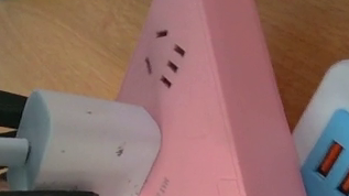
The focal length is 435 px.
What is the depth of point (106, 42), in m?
0.286
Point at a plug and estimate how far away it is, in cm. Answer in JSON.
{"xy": [87, 145], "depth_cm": 14.2}
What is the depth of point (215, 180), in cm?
13.7
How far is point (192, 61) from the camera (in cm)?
14.9
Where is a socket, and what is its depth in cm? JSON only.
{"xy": [218, 174], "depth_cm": 13.6}
